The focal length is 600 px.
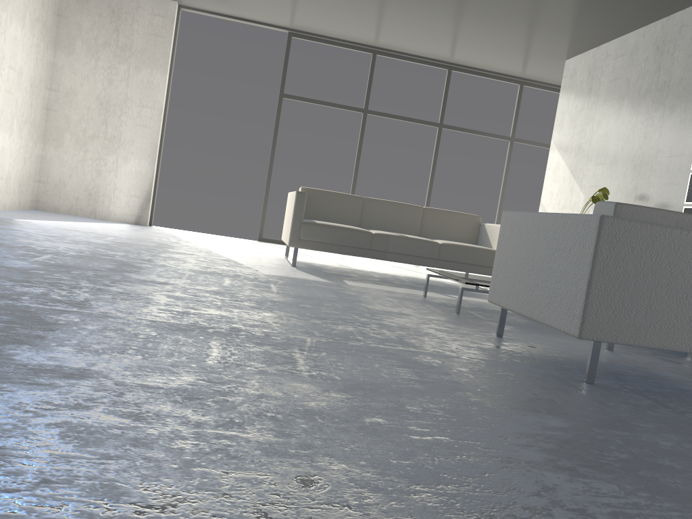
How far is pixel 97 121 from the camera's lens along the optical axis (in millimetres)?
6573

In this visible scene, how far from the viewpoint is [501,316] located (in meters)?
2.85

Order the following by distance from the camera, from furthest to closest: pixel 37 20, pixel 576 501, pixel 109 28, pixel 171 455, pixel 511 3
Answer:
1. pixel 109 28
2. pixel 37 20
3. pixel 511 3
4. pixel 576 501
5. pixel 171 455

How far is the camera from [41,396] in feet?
3.95

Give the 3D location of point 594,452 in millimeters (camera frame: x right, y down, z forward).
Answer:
(576, 447, 1389)

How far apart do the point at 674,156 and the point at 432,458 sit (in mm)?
4360

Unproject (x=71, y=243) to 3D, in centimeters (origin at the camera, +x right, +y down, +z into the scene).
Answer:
(-179, -10, 392)

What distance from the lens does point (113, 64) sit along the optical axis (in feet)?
21.5

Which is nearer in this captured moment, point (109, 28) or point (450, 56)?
point (109, 28)

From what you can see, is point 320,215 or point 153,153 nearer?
point 320,215

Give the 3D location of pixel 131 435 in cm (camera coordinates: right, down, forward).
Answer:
(-39, 32, 108)

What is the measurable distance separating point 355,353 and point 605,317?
2.90 ft

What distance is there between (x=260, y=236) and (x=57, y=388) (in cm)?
594

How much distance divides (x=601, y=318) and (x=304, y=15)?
530 centimetres

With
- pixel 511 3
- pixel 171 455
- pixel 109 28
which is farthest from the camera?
pixel 109 28

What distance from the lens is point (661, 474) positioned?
1.31 metres

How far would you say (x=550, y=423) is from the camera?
1567 mm

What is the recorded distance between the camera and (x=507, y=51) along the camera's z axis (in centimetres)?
654

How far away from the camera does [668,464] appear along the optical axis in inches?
54.6

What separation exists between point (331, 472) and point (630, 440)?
888 mm

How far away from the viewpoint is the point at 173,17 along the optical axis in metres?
6.60

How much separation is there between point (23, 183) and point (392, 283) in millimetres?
4076

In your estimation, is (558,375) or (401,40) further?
(401,40)
